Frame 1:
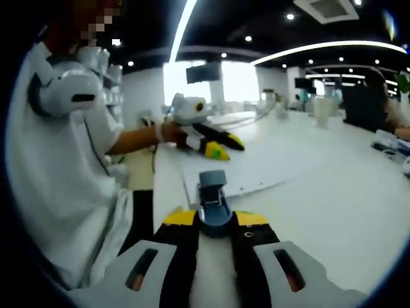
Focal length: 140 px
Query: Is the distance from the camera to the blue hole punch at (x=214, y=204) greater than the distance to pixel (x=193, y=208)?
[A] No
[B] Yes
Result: [A] No
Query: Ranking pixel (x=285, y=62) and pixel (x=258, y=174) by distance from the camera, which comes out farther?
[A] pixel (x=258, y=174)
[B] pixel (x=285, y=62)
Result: [B] pixel (x=285, y=62)
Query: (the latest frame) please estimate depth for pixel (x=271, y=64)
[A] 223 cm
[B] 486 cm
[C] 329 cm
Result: [B] 486 cm
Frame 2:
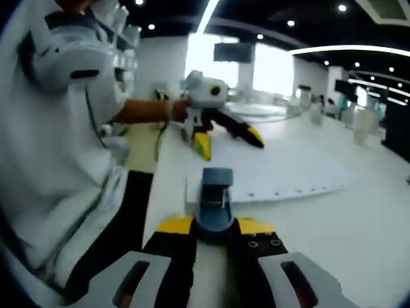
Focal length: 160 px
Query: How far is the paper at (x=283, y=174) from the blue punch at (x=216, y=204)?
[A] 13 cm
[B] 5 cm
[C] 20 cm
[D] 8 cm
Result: [A] 13 cm
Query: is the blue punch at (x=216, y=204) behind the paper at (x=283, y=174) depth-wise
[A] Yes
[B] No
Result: [B] No
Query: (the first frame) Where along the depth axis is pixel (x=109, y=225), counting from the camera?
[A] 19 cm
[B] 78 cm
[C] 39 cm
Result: [A] 19 cm
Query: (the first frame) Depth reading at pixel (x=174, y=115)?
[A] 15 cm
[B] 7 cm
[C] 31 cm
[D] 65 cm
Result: [C] 31 cm
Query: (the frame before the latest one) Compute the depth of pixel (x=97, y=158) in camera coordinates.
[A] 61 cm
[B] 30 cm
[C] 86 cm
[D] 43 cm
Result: [B] 30 cm
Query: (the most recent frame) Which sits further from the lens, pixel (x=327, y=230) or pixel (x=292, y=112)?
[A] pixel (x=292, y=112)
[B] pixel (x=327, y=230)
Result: [A] pixel (x=292, y=112)
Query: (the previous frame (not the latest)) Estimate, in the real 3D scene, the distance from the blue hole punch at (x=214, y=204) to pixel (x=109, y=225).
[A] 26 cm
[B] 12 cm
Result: [A] 26 cm
